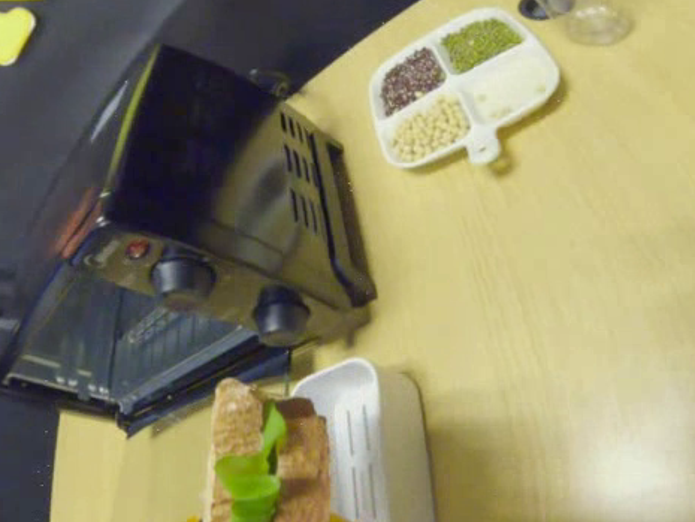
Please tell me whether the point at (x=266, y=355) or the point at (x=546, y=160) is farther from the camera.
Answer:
point at (x=266, y=355)
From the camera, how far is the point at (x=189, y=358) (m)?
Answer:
0.394
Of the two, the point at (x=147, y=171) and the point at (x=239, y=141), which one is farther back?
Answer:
point at (x=239, y=141)
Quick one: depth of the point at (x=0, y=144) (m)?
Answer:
0.648
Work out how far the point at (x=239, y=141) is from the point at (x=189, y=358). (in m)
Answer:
0.217
